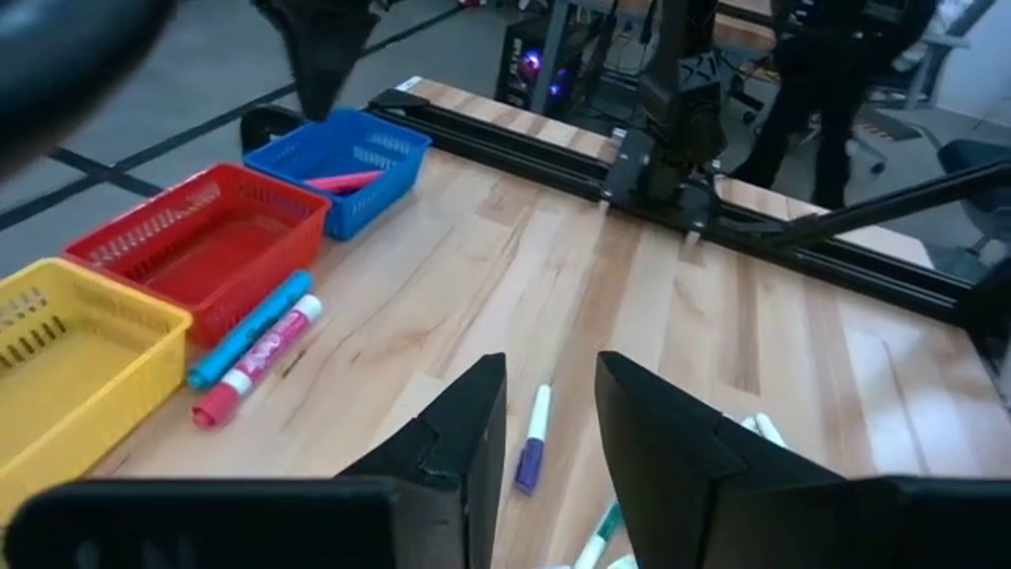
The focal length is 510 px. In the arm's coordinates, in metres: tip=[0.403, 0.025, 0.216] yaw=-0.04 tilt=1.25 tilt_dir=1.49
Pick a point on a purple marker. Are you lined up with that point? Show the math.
Purple marker: at (531, 443)
Spot straight below the gripper: below the image
Gap right in the image ≈ 0.034 m
Gap up in the image ≈ 0.131 m
Image right, in the arm's axes = (cos(yaw), sin(yaw)) = (cos(-0.04), sin(-0.04)) = (0.999, -0.040)
Image up, in the arm's axes = (-sin(yaw), cos(yaw)) = (0.040, 0.999)
Move = gap right * image right + gap up * image up = 0.034 * (0.999, -0.040) + 0.131 * (0.040, 0.999) = (0.039, 0.130) m
Goal = tip + move = (0.403, 0.025) + (0.039, 0.130) = (0.442, 0.155) m
Distance to move = sqrt(0.039^2 + 0.130^2) = 0.136 m
Lined up (within 0.02 m)? 0.136 >= 0.02, so no
